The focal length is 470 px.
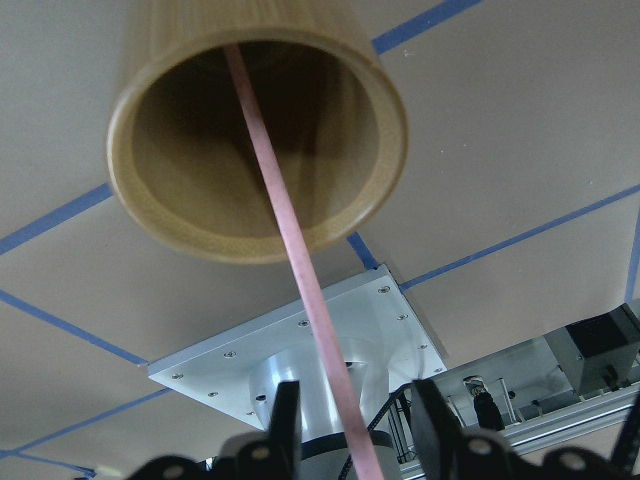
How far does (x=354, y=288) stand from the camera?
403 millimetres

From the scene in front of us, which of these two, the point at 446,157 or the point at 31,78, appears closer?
the point at 31,78

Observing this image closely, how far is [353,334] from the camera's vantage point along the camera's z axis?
0.465 meters

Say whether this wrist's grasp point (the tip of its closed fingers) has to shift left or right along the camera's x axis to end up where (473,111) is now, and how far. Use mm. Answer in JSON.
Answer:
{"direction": "right", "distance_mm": 84}

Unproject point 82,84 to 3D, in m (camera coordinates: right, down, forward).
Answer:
(-0.119, -0.077, 0.231)

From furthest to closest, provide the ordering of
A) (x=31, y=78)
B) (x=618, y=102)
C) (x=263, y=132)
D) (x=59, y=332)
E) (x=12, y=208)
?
(x=59, y=332) → (x=618, y=102) → (x=12, y=208) → (x=31, y=78) → (x=263, y=132)

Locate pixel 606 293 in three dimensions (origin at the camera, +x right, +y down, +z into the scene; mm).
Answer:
(330, 62, 539)

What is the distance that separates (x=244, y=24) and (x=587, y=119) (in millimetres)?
302

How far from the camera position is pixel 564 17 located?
0.844ft

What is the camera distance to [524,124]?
1.025 feet

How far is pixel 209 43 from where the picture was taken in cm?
10.0

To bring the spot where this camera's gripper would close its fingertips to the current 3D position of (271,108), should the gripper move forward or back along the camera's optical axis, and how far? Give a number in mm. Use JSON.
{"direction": "forward", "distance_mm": 31}

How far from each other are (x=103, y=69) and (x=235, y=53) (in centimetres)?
10.1

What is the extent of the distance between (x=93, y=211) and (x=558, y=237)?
15.16 inches

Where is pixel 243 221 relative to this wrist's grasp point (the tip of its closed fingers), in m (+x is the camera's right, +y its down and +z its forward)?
(-0.039, -0.064, 0.002)

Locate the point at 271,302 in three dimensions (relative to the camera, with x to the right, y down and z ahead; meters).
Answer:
(-0.045, 0.056, 0.414)

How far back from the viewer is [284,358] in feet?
1.502

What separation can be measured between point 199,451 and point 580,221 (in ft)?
1.879

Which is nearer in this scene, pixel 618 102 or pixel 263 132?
pixel 263 132

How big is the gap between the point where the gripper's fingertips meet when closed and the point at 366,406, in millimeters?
300

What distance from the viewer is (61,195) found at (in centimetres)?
27.9

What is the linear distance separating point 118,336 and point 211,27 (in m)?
0.365

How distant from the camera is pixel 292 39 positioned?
102 mm

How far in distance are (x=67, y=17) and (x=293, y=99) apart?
0.366 ft

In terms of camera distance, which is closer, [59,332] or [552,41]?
[552,41]

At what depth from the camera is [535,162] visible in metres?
0.343

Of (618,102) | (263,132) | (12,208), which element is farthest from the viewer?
(618,102)
